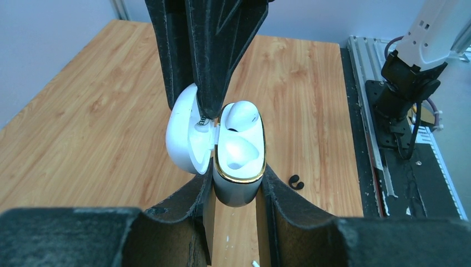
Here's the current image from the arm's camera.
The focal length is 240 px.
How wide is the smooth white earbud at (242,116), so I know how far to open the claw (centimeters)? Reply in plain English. The smooth white earbud at (242,116) measures 1.4 cm across.
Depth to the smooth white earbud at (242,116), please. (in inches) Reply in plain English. The smooth white earbud at (242,116) is at a depth of 4.5 in.
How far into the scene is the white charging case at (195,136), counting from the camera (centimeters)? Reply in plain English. From where the picture was taken, the white charging case at (195,136) is about 9.9 cm away.
